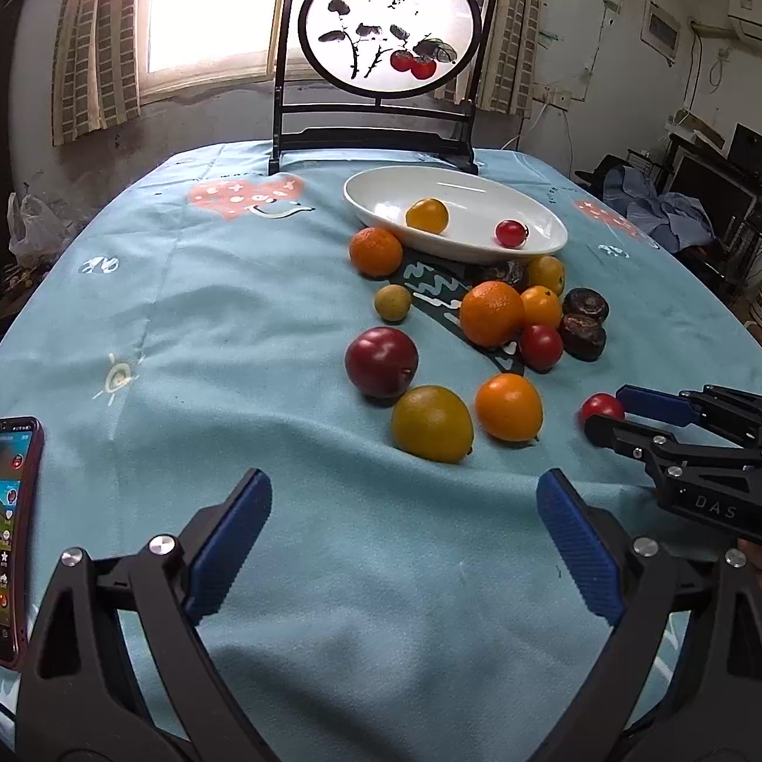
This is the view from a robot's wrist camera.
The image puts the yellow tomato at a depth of 161 mm.
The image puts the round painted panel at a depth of 474 mm.
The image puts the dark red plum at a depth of 186 mm.
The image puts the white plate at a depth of 387 mm.
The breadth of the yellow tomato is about 40 mm.
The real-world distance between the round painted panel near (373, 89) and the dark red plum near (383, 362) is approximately 557 mm.
